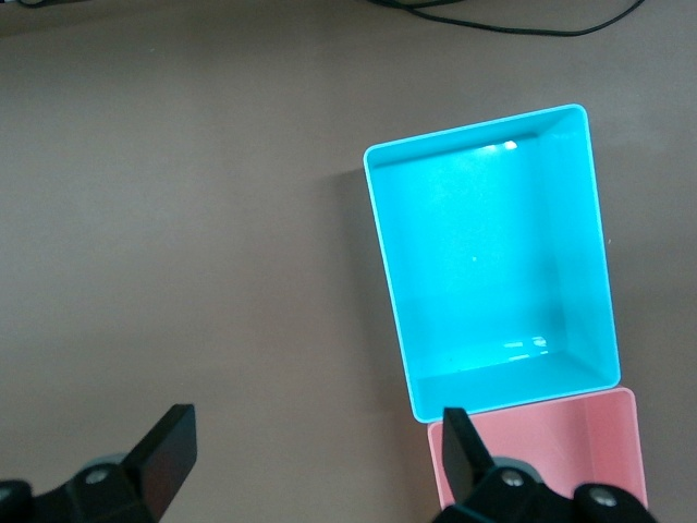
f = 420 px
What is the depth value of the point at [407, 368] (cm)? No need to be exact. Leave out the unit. 49
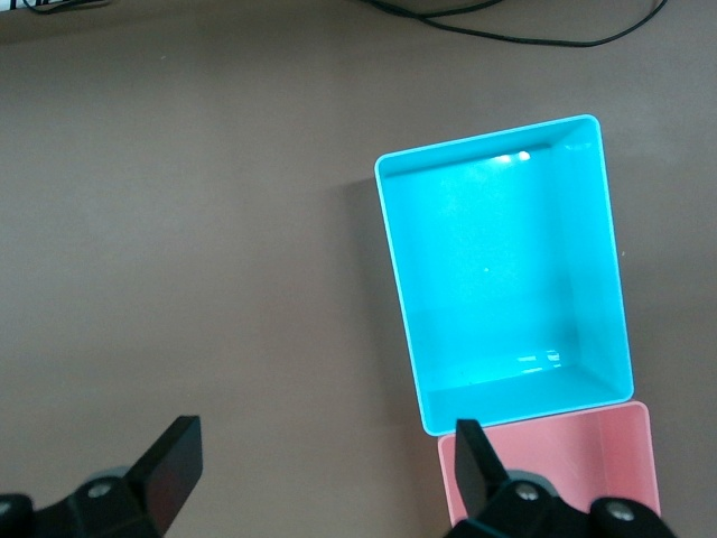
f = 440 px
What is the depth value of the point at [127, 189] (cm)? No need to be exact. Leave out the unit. 56
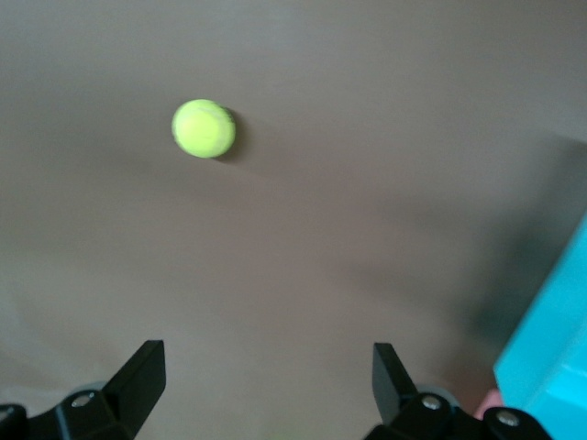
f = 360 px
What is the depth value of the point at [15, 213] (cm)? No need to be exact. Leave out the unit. 53
